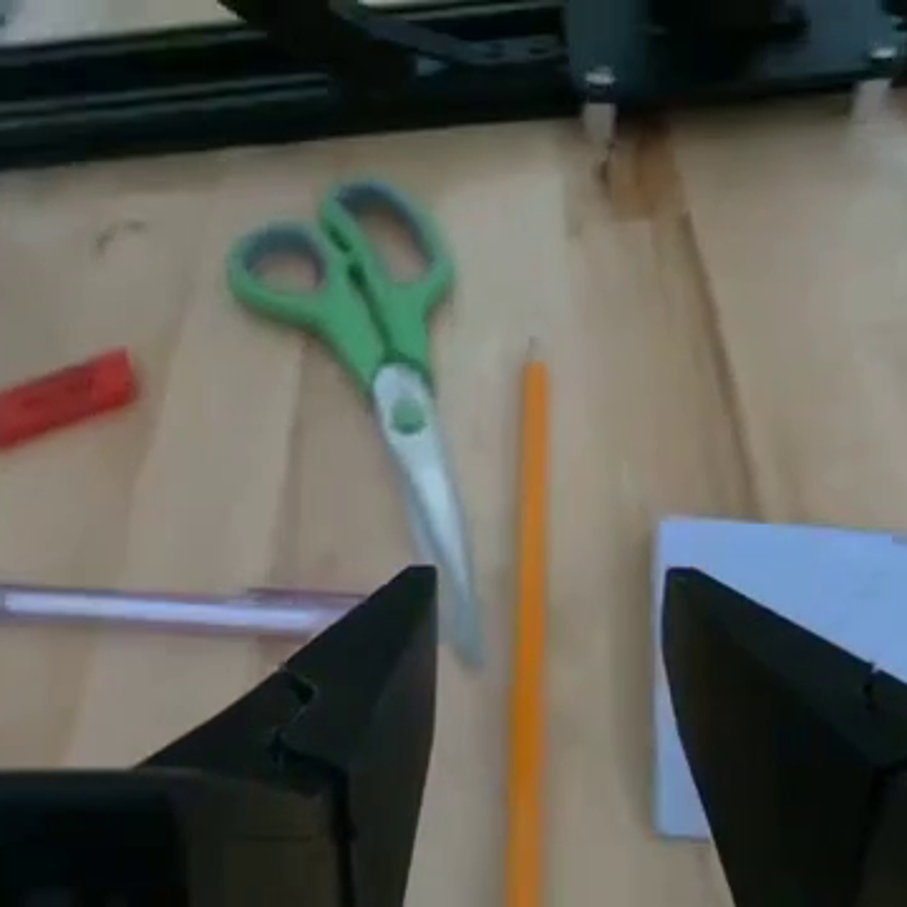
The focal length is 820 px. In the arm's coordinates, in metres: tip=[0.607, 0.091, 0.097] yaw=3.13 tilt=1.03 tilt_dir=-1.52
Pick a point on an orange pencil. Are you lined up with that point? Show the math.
Orange pencil: pixel (525, 767)
Going straight down, the gripper lands at: (574, 808)
Error right in the image: about -0.011 m
Error up in the image: about 0.009 m
Image right, in the arm's axes = (cos(yaw), sin(yaw)) = (cos(3.13), sin(3.13)) = (-1.000, 0.012)
Image up, in the arm's axes = (-sin(yaw), cos(yaw)) = (-0.012, -1.000)
Move = error right * image right + error up * image up = -0.011 * (-1.000, 0.012) + 0.009 * (-0.012, -1.000) = (0.011, -0.009) m
Goal = tip + move = (0.607, 0.091) + (0.011, -0.009) = (0.618, 0.082) m
Distance to move = sqrt(0.011^2 + (-0.009)^2) = 0.014 m
Lined up (within 0.02 m)? 0.014 < 0.02, so yes
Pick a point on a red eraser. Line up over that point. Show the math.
Red eraser: pixel (89, 389)
Going straight down, the gripper lands at: (574, 808)
Error right in the image: about -0.152 m
Error up in the image: about 0.133 m
Image right, in the arm's axes = (cos(yaw), sin(yaw)) = (cos(3.13), sin(3.13)) = (-1.000, 0.012)
Image up, in the arm's axes = (-sin(yaw), cos(yaw)) = (-0.012, -1.000)
Move = error right * image right + error up * image up = -0.152 * (-1.000, 0.012) + 0.133 * (-0.012, -1.000) = (0.150, -0.135) m
Goal = tip + move = (0.607, 0.091) + (0.150, -0.135) = (0.757, -0.044) m
Distance to move = sqrt(0.150^2 + (-0.135)^2) = 0.202 m
Lined up already (within 0.02 m)? 0.202 >= 0.02, so no
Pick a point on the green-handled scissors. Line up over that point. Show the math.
Green-handled scissors: pixel (364, 311)
Going straight down, the gripper lands at: (574, 808)
Error right in the image: about -0.061 m
Error up in the image: about 0.160 m
Image right, in the arm's axes = (cos(yaw), sin(yaw)) = (cos(3.13), sin(3.13)) = (-1.000, 0.012)
Image up, in the arm's axes = (-sin(yaw), cos(yaw)) = (-0.012, -1.000)
Move = error right * image right + error up * image up = -0.061 * (-1.000, 0.012) + 0.160 * (-0.012, -1.000) = (0.059, -0.161) m
Goal = tip + move = (0.607, 0.091) + (0.059, -0.161) = (0.666, -0.070) m
Distance to move = sqrt(0.059^2 + (-0.161)^2) = 0.171 m
Lined up already (within 0.02 m)? 0.171 >= 0.02, so no
